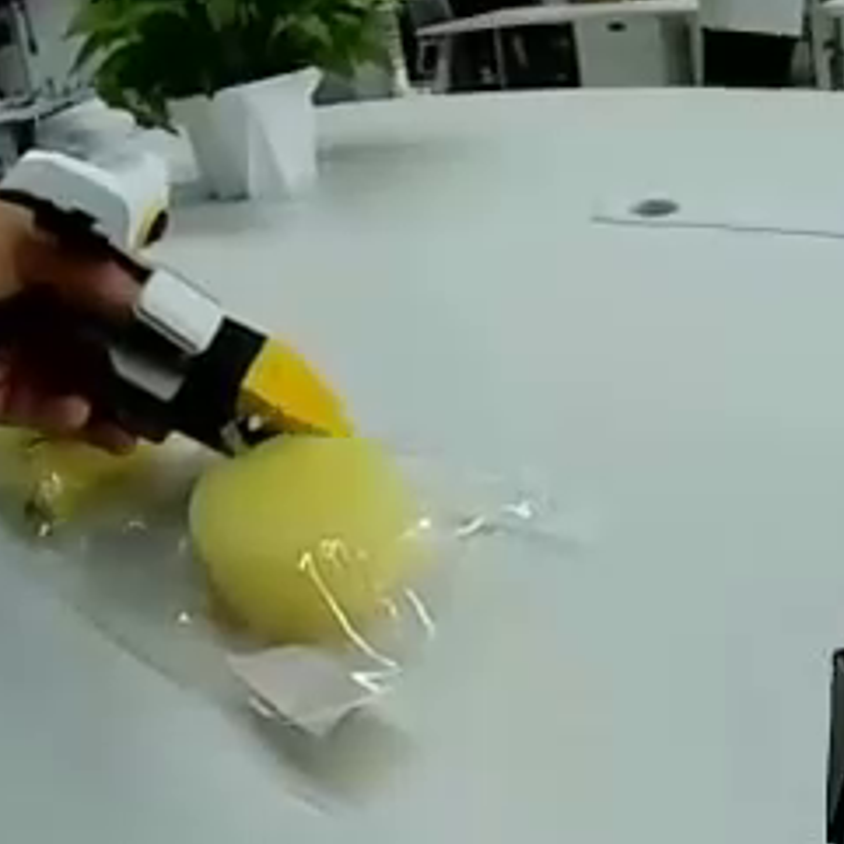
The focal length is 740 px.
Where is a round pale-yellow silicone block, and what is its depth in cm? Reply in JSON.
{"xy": [306, 527], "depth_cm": 23.2}
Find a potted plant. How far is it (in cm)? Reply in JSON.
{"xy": [215, 36], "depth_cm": 70.0}
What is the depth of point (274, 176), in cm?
79.4
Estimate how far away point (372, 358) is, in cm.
41.3
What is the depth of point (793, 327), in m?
0.359
